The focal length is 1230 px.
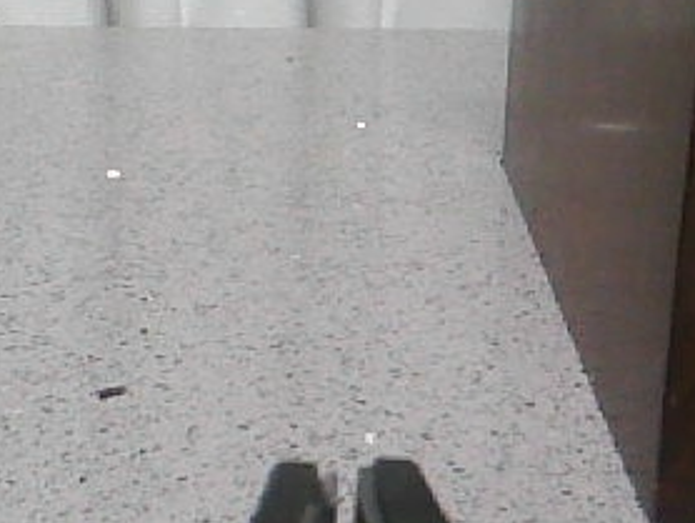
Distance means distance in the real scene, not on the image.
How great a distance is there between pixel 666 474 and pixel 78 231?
0.248m

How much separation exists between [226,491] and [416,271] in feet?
0.457

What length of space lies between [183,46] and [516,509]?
0.462 m

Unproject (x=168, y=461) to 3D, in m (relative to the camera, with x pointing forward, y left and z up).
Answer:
(0.314, 0.045, -0.050)

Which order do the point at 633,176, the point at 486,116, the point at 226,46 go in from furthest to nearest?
the point at 226,46
the point at 486,116
the point at 633,176

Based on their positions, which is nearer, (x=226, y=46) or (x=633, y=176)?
(x=633, y=176)

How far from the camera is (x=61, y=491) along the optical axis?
0.303 metres

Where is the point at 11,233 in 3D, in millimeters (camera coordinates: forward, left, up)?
(451, 123, 10)

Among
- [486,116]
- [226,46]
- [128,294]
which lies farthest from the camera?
[226,46]

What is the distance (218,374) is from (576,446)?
0.103 m

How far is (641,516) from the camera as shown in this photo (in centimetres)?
29.3

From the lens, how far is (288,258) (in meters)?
0.431

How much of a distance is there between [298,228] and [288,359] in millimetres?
101

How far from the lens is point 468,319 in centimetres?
38.9

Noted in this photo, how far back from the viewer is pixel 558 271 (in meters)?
0.398

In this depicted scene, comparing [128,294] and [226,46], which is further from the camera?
[226,46]

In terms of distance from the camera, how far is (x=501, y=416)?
13.16 inches

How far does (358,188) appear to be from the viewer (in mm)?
497

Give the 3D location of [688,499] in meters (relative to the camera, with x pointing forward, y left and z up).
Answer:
(0.287, -0.078, -0.054)

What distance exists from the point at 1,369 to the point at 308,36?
41.2cm

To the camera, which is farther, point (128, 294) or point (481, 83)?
point (481, 83)

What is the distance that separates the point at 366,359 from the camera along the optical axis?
1.192ft

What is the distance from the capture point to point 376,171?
516 mm
